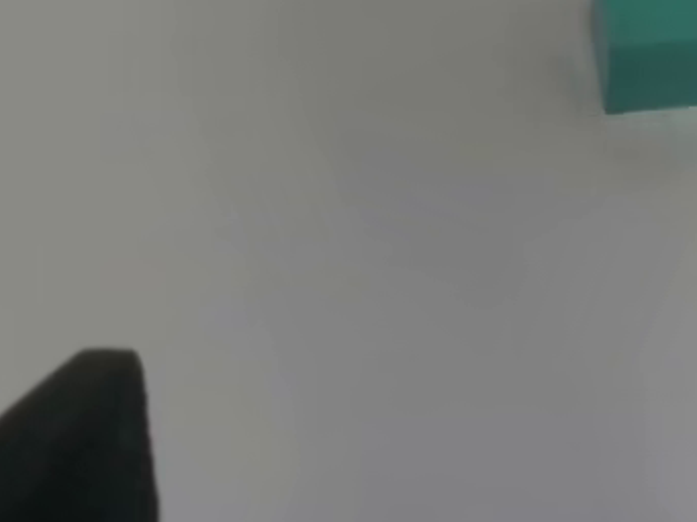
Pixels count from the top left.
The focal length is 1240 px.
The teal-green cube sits 26.9 cm from the gripper's fingertips.
